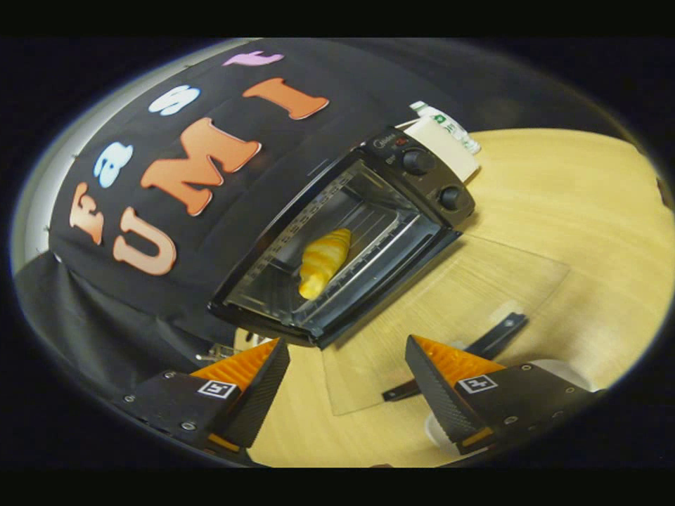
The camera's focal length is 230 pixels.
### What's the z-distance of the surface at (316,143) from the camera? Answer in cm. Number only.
62.7

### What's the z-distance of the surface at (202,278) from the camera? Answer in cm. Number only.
73.1

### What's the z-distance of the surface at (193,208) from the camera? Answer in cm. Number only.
62.6

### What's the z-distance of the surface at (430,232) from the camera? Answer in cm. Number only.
27.4

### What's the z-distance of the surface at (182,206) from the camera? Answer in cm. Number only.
61.2

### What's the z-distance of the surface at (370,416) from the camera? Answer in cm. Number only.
19.2

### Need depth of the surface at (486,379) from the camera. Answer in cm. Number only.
6.6

